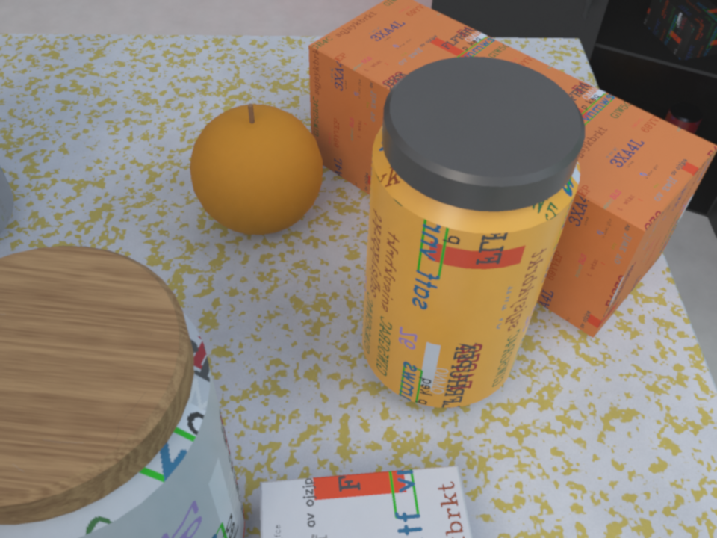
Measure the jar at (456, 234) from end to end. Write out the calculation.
Physical size ≈ 14.9 cm
Edge pixels: (411, 401), (504, 60)
Size in pixels = √((504 - 411)² + (401 - 60)²) = 353 px
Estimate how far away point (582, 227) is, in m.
0.32
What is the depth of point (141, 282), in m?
0.20
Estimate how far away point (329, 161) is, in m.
0.42
